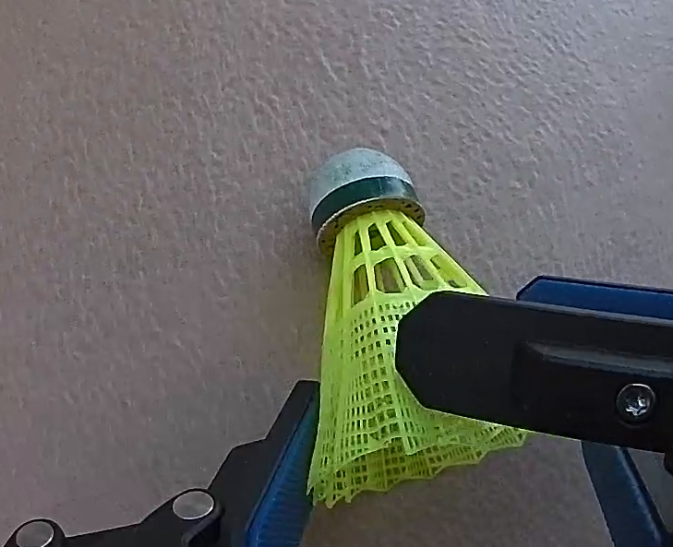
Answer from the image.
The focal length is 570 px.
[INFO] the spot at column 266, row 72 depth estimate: 15.6 cm
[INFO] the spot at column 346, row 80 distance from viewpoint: 16.1 cm
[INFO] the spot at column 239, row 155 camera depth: 14.8 cm
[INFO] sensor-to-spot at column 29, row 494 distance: 11.4 cm
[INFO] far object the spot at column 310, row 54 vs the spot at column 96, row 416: the spot at column 310, row 54
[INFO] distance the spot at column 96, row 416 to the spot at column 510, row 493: 10.8 cm
